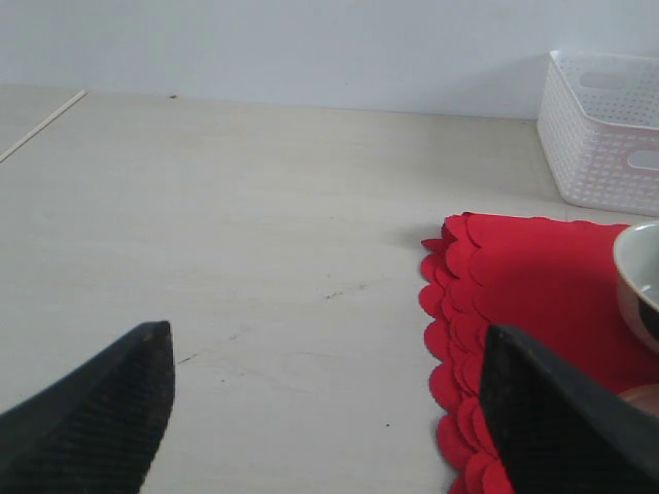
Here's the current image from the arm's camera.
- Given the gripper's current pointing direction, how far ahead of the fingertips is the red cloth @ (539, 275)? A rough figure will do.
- Close to 8 inches.
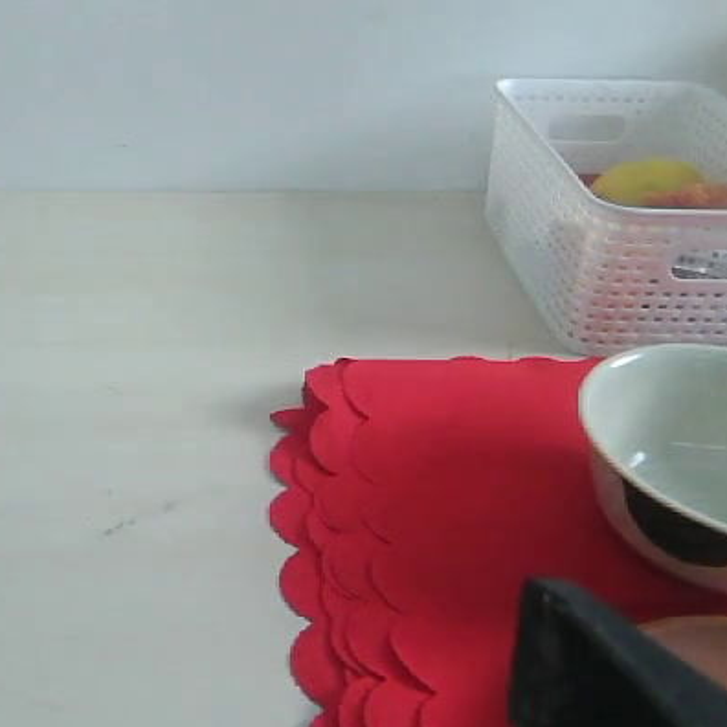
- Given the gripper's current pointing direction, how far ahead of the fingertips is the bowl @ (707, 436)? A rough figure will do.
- Close to 9 inches.
